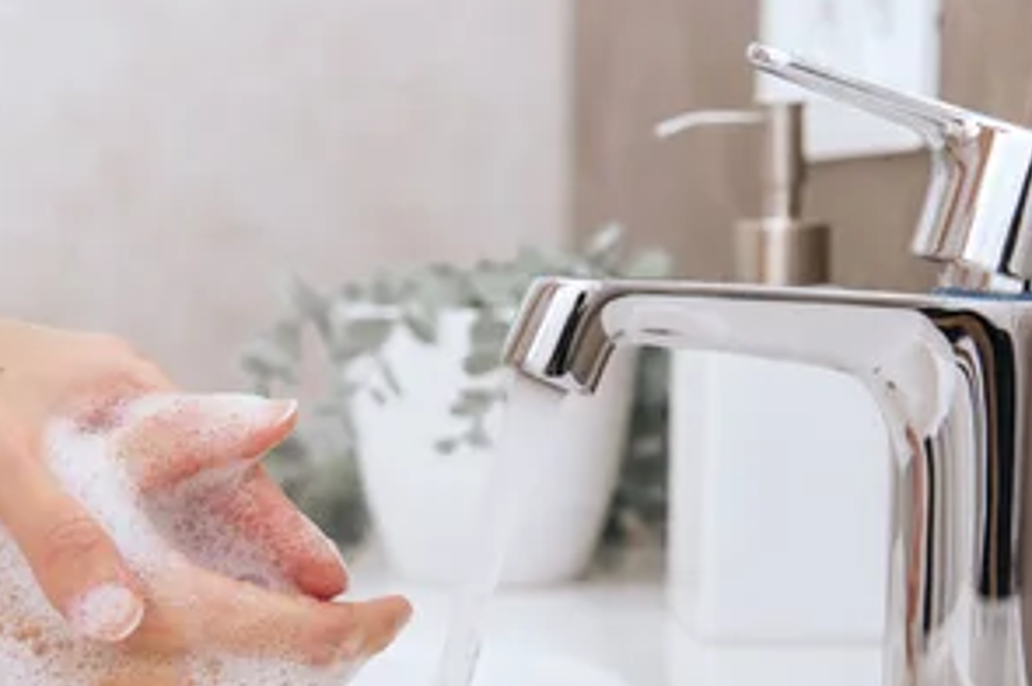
| camera-nearest of the white ceramic planter and the chrome faucet | chrome faucet |
| the dispenser pump z distance from camera (centimeters) | 124.0 |
| the surface at 998,502/the soap dispenser closer to camera | surface at 998,502 |
| the surface at 155,663 depth estimate (centimeters) | 97.3 |
| depth of the light switch plate (centimeters) | 124.0 |
